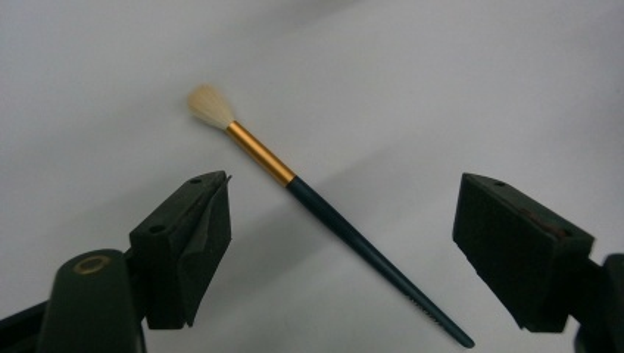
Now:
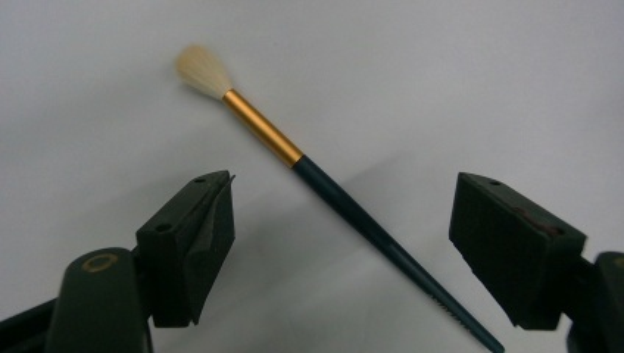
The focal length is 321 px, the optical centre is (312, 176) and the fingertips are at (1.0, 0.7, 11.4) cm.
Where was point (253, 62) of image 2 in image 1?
[253, 98]
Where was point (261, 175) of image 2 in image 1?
[259, 193]
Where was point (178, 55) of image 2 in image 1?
[190, 93]
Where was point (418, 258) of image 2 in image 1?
[393, 260]
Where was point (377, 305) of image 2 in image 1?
[360, 305]
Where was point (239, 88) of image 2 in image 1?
[240, 120]
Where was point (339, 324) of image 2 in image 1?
[327, 323]
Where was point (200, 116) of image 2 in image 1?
[206, 144]
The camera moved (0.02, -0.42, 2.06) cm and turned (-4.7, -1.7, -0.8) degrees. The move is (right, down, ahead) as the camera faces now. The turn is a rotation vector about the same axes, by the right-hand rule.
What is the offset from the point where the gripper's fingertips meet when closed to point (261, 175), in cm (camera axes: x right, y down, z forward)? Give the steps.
Same point in image 1: (259, 193)
Lens distortion: small
Corrected for the turn = (259, 193) rotated by (4.7, 1.7, 0.8) degrees = (269, 166)
Shift in y = 166 - 175 = -9 px, too small to triangulate
Depth by eye: about 12.0 cm
Right of the camera = (x - centre x) * depth / focal length = (261 - 312) * 12.0 / 321 = -1.9 cm
Down from the camera = (y - centre y) * depth / focal length = (175 - 176) * 12.0 / 321 = 0.0 cm
From the fingertips = (right, down, depth) - fingertips = (-1.9, 0.0, 12.0) - (1.0, 0.7, 11.4) = (-2.9, -0.7, 0.6) cm
Between the fingers? maybe
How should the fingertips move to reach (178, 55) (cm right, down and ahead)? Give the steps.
Same point in image 1: (190, 93)
Lens distortion: small
Corrected for the turn = (190, 93) rotated by (4.7, 1.7, 0.8) degrees = (199, 64)
Shift in x = 199 - 178 = 21 px
Pixels from centre = 199 - 312 = -113 px
Depth = (focal length * move right - pixels from centre * move ahead) / shift = (321 * 0.02 - (-113) * 2.06) / 21 = (6.42 - (-232.78)) / 21 = 239.2 / 21 = 11.4 cm
Right of the camera = (x - centre x) * depth / focal length = (178 - 312) * 11.4 / 321 = -4.8 cm
Down from the camera = (y - centre y) * depth / focal length = (55 - 176) * 11.4 / 321 = -4.3 cm
From the fingertips = (right, down, depth) - fingertips = (-4.8, -4.3, 11.4) - (1.0, 0.7, 11.4) = (-5.8, -5.0, 0.0) cm
Between the fingers? no
